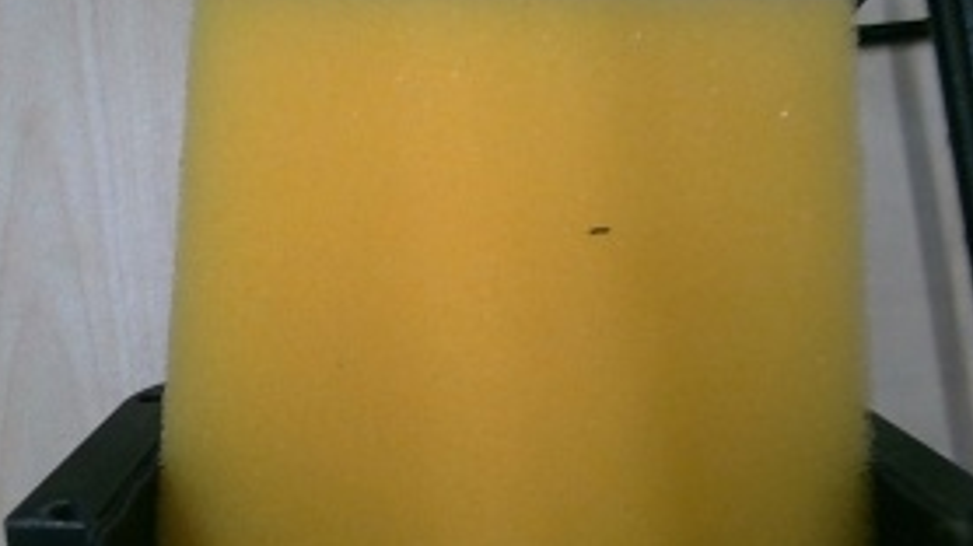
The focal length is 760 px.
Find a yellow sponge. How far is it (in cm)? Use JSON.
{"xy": [516, 435], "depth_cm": 6.4}
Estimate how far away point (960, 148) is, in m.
0.12
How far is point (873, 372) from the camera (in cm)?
15.4
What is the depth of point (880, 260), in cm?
15.6
